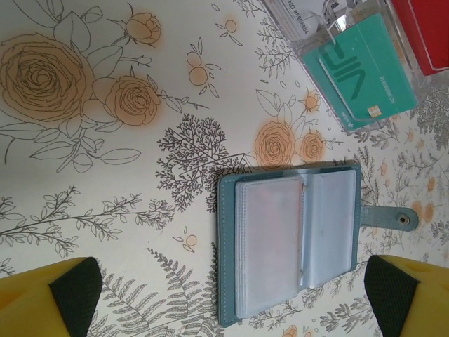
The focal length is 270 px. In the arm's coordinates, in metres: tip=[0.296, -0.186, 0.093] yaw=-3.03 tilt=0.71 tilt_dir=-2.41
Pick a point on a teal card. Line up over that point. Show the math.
Teal card: at (360, 66)
Spot straight below the gripper: (153, 222)
Offset right in the image: about 0.147 m
Offset up in the image: about 0.102 m
Image right, in the arm's axes = (cos(yaw), sin(yaw)) = (cos(-3.03), sin(-3.03)) = (-0.994, -0.111)
Image up, in the arm's axes = (-sin(yaw), cos(yaw)) = (0.111, -0.994)
Move = offset right * image right + offset up * image up = 0.147 * (-0.994, -0.111) + 0.102 * (0.111, -0.994) = (-0.135, -0.118) m
Goal = tip + move = (0.296, -0.186) + (-0.135, -0.118) = (0.161, -0.304) m
Distance to move = sqrt((-0.135)^2 + (-0.118)^2) = 0.179 m
Lined up before the move (within 0.02 m)? 0.179 >= 0.02, so no
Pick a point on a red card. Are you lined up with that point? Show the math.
Red card: at (426, 14)
Spot straight below the gripper: (153, 222)
Offset right in the image: about 0.174 m
Offset up in the image: about 0.134 m
Image right, in the arm's axes = (cos(yaw), sin(yaw)) = (cos(-3.03), sin(-3.03)) = (-0.994, -0.111)
Image up, in the arm's axes = (-sin(yaw), cos(yaw)) = (0.111, -0.994)
Move = offset right * image right + offset up * image up = 0.174 * (-0.994, -0.111) + 0.134 * (0.111, -0.994) = (-0.158, -0.153) m
Goal = tip + move = (0.296, -0.186) + (-0.158, -0.153) = (0.138, -0.339) m
Distance to move = sqrt((-0.158)^2 + (-0.153)^2) = 0.220 m
Lined up (within 0.02 m)? 0.220 >= 0.02, so no
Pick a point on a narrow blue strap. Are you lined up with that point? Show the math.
Narrow blue strap: at (389, 217)
Spot straight below the gripper: (153, 222)
Offset right in the image: about 0.211 m
Offset up in the image: about -0.023 m
Image right, in the arm's axes = (cos(yaw), sin(yaw)) = (cos(-3.03), sin(-3.03)) = (-0.994, -0.111)
Image up, in the arm's axes = (-sin(yaw), cos(yaw)) = (0.111, -0.994)
Move = offset right * image right + offset up * image up = 0.211 * (-0.994, -0.111) + (-0.023) * (0.111, -0.994) = (-0.212, -0.001) m
Goal = tip + move = (0.296, -0.186) + (-0.212, -0.001) = (0.084, -0.187) m
Distance to move = sqrt((-0.212)^2 + (-0.001)^2) = 0.212 m
Lined up (within 0.02 m)? 0.212 >= 0.02, so no
